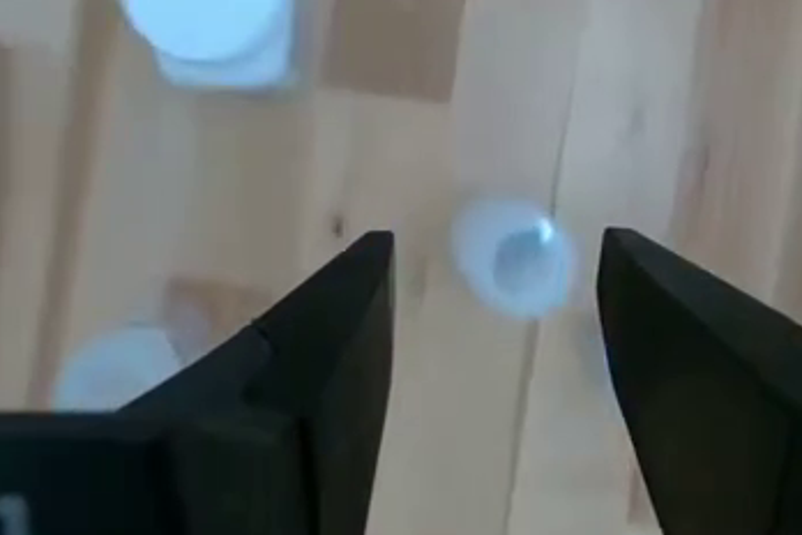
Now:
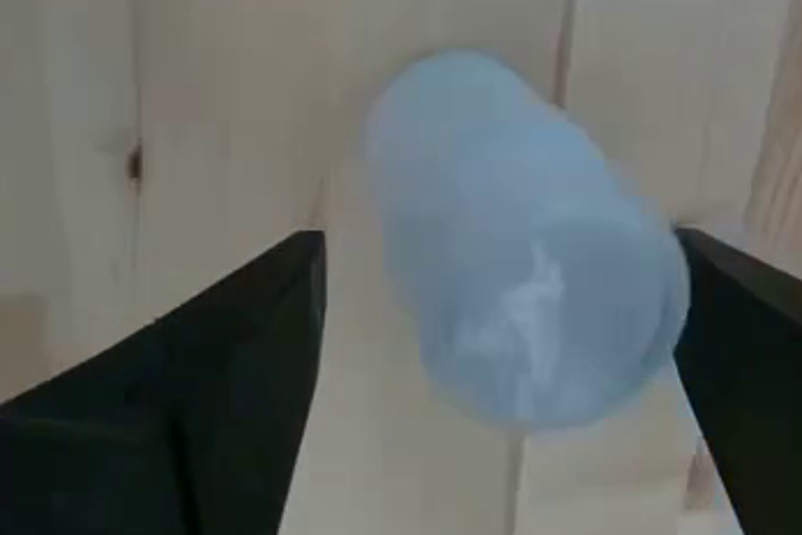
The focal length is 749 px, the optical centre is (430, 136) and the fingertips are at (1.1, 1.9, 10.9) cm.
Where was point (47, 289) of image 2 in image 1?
[276, 282]
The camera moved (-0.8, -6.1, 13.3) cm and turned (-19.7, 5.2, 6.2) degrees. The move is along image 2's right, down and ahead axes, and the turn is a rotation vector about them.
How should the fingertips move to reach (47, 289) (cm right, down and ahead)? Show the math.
Match in image 1: (276, 282)
Lens distortion: small
With the camera's turn undone = (276, 282) rotated by (19.7, -5.2, -6.2) degrees = (208, 42)
Parallax in y = 42 - 289 = -247 px
Pixels from centre = 42 - 136 = -94 px
Depth = (focal length * move down - pixels from centre * move ahead) / parallax = (749 * (-6.1) - (-94) * 13.3) / (-247) = (-4568.9 - (-1250.2)) / (-247) = -3318.7 / (-247) = 13.4 cm
Right of the camera = (x - centre x) * depth / focal length = (47 - 430) * 13.4 / 749 = -6.9 cm
Down from the camera = (y - centre y) * depth / focal length = (289 - 136) * 13.4 / 749 = 2.7 cm
Offset = (right, down, depth) - fingertips = (-6.9, 2.7, 13.4) - (1.1, 1.9, 10.9) = (-8.0, 0.8, 2.5) cm
Would closing now pinch that exact spot? no
